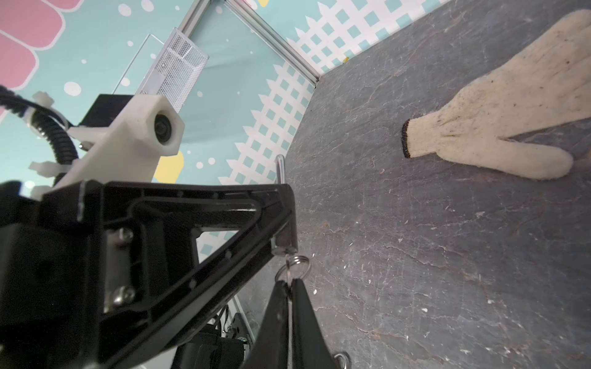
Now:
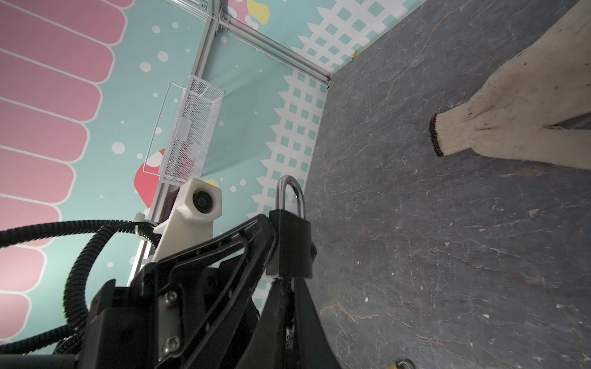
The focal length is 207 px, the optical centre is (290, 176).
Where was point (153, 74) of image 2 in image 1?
[132, 21]
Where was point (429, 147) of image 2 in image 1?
[398, 149]
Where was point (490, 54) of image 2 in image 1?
[464, 72]
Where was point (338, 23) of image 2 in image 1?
[335, 24]
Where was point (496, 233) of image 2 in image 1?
[445, 232]
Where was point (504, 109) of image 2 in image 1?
[469, 119]
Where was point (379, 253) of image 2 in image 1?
[335, 246]
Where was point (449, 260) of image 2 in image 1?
[400, 256]
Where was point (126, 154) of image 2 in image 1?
[80, 98]
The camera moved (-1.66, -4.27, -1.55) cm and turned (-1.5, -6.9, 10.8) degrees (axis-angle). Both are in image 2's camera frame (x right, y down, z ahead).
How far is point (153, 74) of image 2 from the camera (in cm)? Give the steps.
In image 1: (132, 21)
Lens distortion: small, but non-square pixels can throw off triangulation
Estimated depth ≈ 60.1 cm
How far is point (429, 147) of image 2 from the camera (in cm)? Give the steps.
In image 1: (398, 149)
Lens distortion: small
With the camera's turn undone = (398, 149) rotated by (1.5, 6.9, -10.8) degrees = (424, 117)
Shift in y = 117 - 147 = -30 px
Pixels from centre = 117 - 176 = -59 px
Depth = (focal length * move down - pixels from centre * move ahead) / shift = (207 * (-4.27) - (-59) * (-1.55)) / (-30) = (-883.89 - 91.45) / (-30) = -975.34 / (-30) = 32.5 cm
